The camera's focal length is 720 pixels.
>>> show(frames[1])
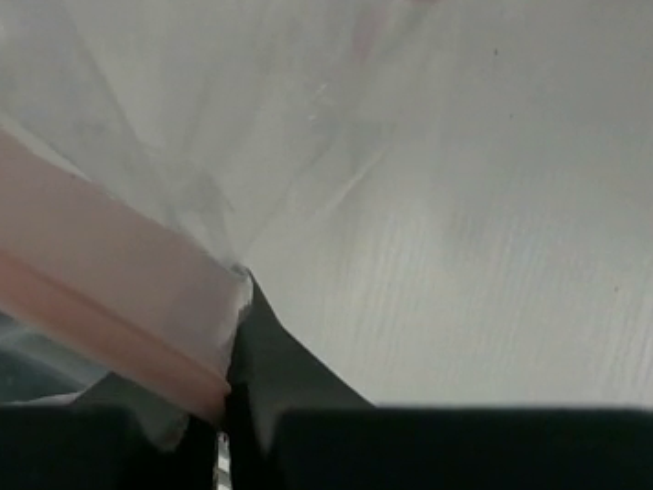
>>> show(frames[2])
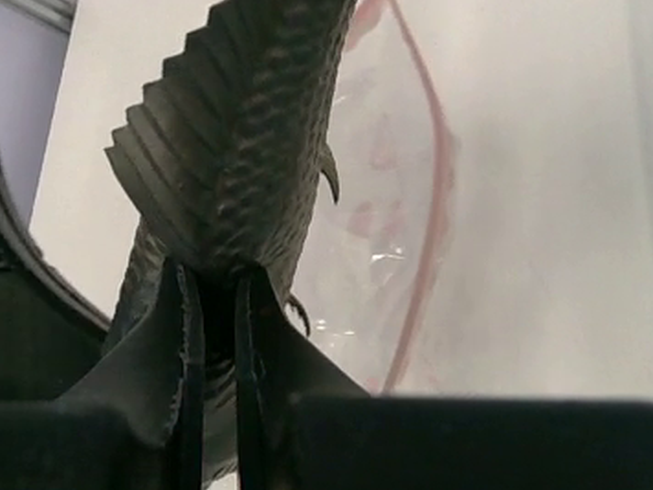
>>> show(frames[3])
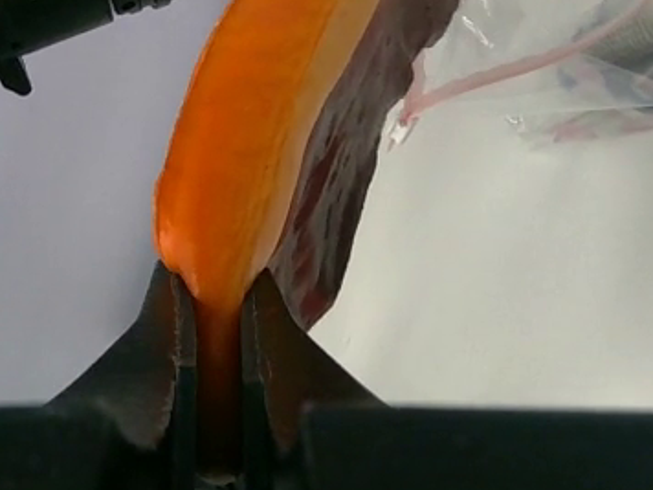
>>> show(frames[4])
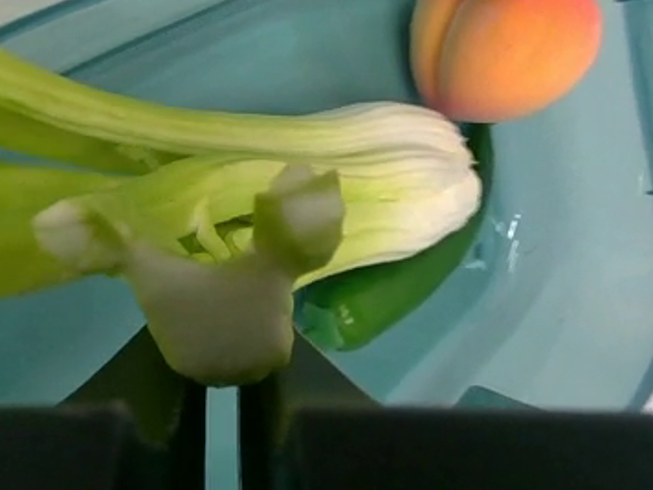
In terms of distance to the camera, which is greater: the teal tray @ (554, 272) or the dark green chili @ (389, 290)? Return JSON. {"estimate": "teal tray"}
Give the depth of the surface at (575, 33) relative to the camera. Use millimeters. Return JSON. {"estimate_mm": 300}
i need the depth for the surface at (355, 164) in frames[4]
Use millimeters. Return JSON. {"estimate_mm": 236}
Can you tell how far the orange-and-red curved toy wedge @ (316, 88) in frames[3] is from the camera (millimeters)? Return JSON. {"estimate_mm": 141}
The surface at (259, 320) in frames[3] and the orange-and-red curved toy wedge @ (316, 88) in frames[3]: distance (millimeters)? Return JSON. {"estimate_mm": 53}
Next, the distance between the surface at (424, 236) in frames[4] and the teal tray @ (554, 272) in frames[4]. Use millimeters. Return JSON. {"estimate_mm": 160}
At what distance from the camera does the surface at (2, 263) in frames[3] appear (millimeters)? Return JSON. {"estimate_mm": 748}
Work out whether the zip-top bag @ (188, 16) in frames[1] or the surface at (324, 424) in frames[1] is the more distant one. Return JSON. {"estimate": "zip-top bag @ (188, 16) in frames[1]"}
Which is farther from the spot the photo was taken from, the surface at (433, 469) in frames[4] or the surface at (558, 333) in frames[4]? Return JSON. {"estimate": "surface at (558, 333) in frames[4]"}
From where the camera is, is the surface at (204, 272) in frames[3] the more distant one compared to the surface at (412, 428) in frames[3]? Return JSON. {"estimate": true}
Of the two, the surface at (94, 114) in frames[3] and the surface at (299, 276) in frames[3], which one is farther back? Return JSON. {"estimate": "surface at (94, 114) in frames[3]"}
